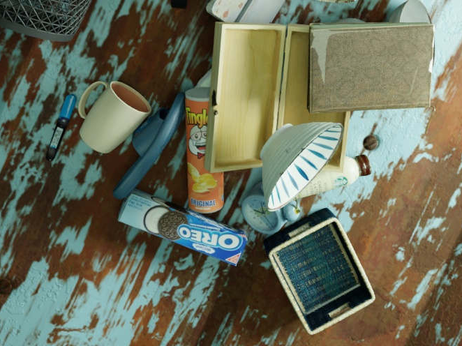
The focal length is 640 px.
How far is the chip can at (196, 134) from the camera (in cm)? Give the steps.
Edge pixels: (201, 87), (207, 214)
True span across the line of sight: about 21.9 cm
Span in the image = sqrt((207 - 201)^2 + (214 - 87)^2) = 127 px
Distance from the camera = focal length * true span / span in the image = 640 * 21.9 / 127 = 110.4 cm
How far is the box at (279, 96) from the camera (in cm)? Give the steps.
Edge pixels: (258, 24), (258, 167)
True span across the line of sight: about 24.2 cm
Span in the image = 167 - 24 = 143 px
Distance from the camera = focal length * true span / span in the image = 640 * 24.2 / 143 = 108.3 cm
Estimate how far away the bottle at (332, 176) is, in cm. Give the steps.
Edge pixels: (296, 195), (369, 161)
True span across the line of sight: about 14.7 cm
Span in the image = sqrt((369 - 296)^2 + (195 - 161)^2) = 81 px
Distance from the camera = focal length * true span / span in the image = 640 * 14.7 / 81 = 116.1 cm
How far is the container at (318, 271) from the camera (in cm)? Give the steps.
Edge pixels: (294, 222), (343, 319)
True span across the line of sight: about 20.2 cm
Span in the image = sqrt((343 - 294)^2 + (319 - 222)^2) = 109 px
Distance from the camera = focal length * true span / span in the image = 640 * 20.2 / 109 = 118.6 cm
